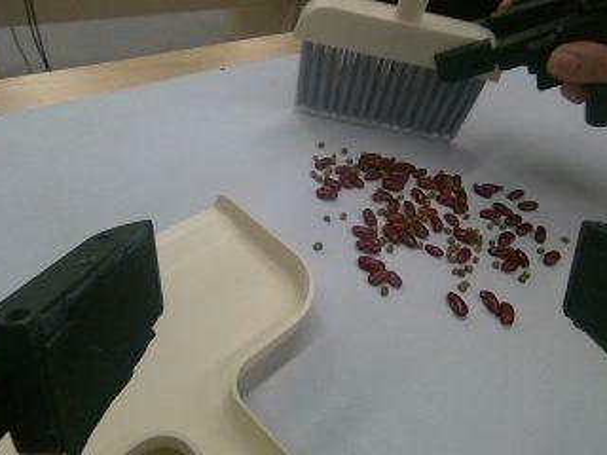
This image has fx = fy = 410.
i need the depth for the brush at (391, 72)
13.0 in
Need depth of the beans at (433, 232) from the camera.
11.0 in
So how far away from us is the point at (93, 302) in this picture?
2.7 in
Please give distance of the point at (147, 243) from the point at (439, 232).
9.1 in
